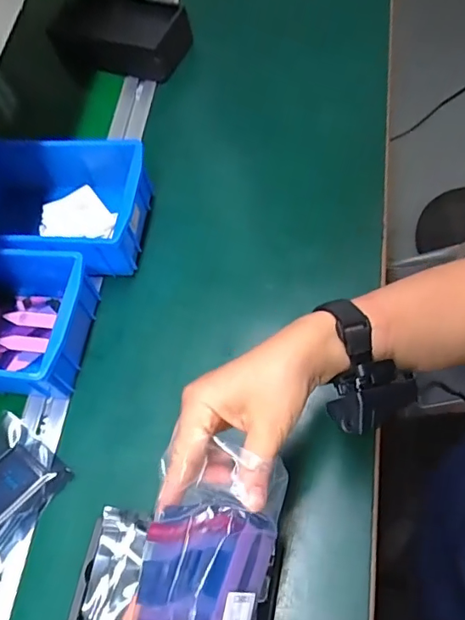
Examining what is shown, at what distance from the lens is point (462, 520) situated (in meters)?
0.300

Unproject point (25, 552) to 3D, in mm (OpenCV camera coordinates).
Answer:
(-179, 213, 431)

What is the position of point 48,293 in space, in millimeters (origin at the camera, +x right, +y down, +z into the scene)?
(-188, -11, 564)

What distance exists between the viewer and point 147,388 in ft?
1.673

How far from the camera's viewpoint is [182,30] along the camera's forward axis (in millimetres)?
725

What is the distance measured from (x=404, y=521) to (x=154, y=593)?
33.6cm

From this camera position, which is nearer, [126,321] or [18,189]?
[126,321]

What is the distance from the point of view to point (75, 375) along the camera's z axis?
51.1 cm

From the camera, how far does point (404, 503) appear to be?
506mm

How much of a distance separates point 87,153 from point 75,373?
0.244m

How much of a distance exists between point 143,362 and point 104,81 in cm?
43.2

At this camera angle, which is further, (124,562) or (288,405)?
(124,562)

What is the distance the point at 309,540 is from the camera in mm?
399

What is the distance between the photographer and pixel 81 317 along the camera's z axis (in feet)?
1.687

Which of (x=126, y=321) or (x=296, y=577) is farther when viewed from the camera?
(x=126, y=321)

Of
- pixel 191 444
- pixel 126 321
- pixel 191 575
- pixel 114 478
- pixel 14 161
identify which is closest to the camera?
pixel 191 575

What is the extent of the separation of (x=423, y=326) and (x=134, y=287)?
31.3 centimetres

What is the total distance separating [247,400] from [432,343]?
157 millimetres

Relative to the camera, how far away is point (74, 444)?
469 millimetres

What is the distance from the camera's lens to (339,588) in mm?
370

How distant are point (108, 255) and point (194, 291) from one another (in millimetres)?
93

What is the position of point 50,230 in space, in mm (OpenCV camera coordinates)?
(-192, -78, 595)

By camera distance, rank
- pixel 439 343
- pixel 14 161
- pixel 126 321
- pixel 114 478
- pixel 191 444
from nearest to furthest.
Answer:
pixel 191 444
pixel 439 343
pixel 114 478
pixel 126 321
pixel 14 161
